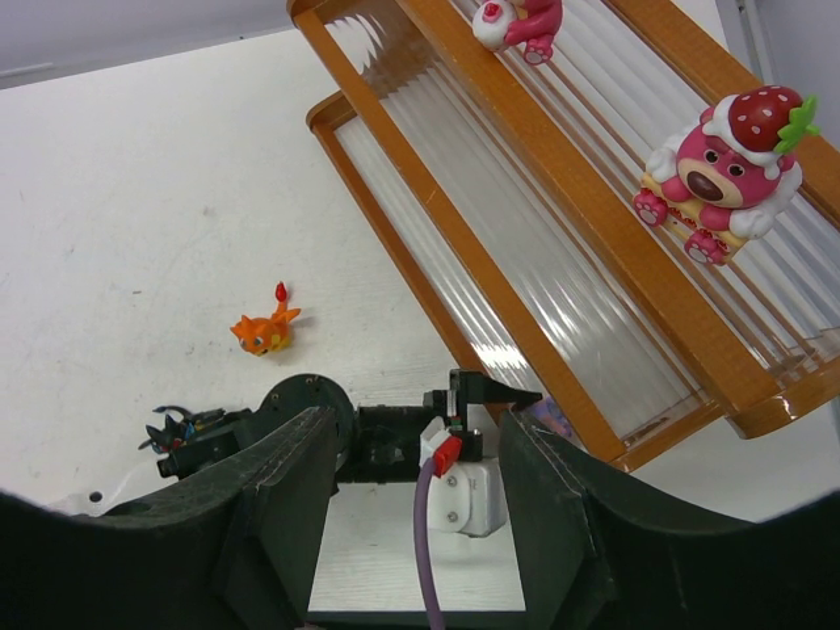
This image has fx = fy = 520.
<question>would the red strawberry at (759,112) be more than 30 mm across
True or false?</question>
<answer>false</answer>
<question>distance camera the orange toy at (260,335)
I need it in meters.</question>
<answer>Approximately 0.507 m.</answer>
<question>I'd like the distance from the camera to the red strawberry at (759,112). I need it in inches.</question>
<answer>I'd say 6.3 in.</answer>
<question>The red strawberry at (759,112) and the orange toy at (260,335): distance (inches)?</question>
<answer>17.4 in</answer>
